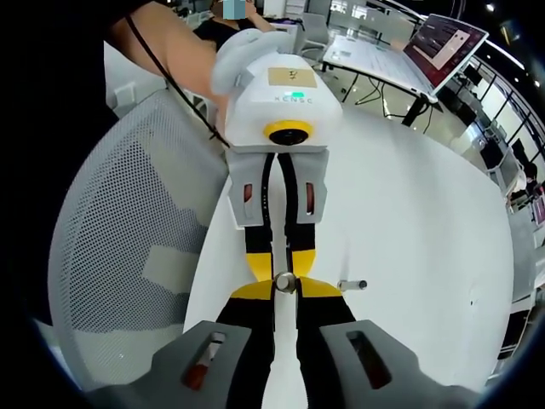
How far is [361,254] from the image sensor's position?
0.237m

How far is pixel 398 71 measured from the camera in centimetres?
26.1

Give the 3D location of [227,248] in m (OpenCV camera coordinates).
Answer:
(-0.070, 0.062, 0.230)

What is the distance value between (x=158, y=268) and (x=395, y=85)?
51.1cm

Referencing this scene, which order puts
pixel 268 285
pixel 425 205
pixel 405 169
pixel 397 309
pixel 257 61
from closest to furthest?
pixel 257 61, pixel 268 285, pixel 397 309, pixel 425 205, pixel 405 169

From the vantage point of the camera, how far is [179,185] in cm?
21.0

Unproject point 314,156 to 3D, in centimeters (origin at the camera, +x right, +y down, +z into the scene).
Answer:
(2.9, -3.8, 14.5)

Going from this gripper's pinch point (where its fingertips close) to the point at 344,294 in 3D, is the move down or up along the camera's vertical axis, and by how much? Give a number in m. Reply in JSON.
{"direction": "down", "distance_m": 0.063}

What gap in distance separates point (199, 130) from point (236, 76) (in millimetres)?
169

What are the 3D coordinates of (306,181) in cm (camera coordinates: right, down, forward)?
(2.2, -1.7, 14.9)

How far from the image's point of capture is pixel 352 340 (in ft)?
0.163

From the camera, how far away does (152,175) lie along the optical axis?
0.562 feet

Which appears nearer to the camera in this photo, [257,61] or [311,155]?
[257,61]

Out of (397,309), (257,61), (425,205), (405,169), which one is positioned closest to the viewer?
(257,61)

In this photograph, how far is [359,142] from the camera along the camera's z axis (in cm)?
34.0

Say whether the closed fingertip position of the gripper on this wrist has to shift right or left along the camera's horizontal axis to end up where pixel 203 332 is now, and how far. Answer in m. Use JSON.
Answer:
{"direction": "left", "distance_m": 0.033}

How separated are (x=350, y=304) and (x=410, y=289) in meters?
0.115

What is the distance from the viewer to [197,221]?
0.806 ft

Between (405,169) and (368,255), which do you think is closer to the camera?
(368,255)

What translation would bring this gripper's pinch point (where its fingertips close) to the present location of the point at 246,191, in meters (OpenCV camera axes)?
(-0.031, -0.070, 0.017)

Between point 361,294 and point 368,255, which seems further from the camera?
point 368,255

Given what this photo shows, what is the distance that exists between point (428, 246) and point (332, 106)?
0.328 m

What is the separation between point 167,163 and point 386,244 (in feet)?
1.085

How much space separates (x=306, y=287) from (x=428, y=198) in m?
0.367

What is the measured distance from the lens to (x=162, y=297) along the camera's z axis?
184mm

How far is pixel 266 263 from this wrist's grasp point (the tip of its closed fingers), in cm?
2.7

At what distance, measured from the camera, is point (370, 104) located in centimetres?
169.0
